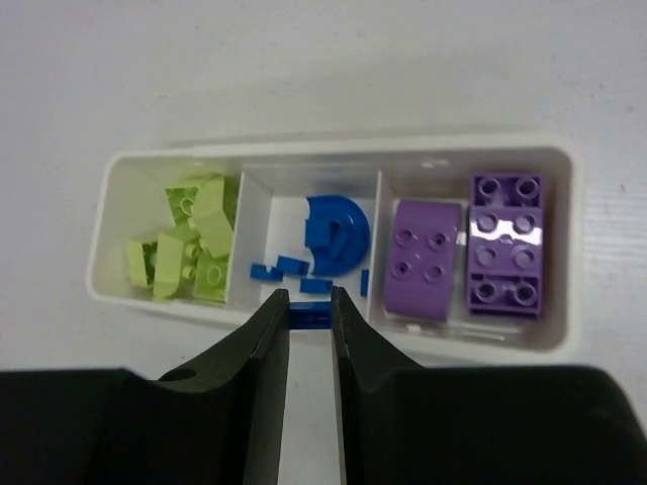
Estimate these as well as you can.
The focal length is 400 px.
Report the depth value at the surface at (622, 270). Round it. Approximately 8 inches
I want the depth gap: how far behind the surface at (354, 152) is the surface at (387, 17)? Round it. Approximately 3 inches
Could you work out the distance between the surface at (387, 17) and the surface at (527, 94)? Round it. Approximately 4 inches
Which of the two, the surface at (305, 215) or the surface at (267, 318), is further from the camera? The surface at (305, 215)
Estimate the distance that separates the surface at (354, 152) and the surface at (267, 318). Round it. Approximately 4 inches
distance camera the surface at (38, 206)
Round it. Approximately 15 inches
